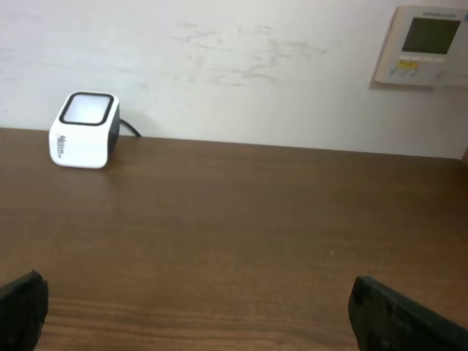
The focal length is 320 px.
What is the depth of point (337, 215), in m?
0.439
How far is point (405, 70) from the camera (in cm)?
57.4
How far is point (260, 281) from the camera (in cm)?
32.3
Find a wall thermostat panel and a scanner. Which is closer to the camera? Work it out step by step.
Wall thermostat panel: at (435, 44), depth ≈ 55.2 cm
Scanner: at (85, 131), depth ≈ 47.7 cm
Depths: 47.7 < 55.2
Closer to the camera: scanner
